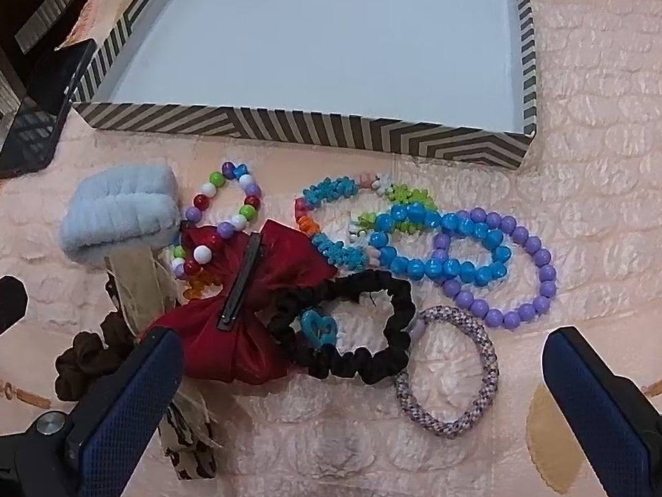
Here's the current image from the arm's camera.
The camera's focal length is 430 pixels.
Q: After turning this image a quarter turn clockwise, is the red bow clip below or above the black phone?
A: below
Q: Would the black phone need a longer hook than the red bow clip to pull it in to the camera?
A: yes
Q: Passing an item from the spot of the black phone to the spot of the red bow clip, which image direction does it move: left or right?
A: right
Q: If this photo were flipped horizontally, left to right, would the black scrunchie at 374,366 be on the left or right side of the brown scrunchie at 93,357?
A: left
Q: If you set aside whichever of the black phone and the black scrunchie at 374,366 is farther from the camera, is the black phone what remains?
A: no
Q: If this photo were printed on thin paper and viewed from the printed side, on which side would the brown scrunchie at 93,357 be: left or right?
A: left
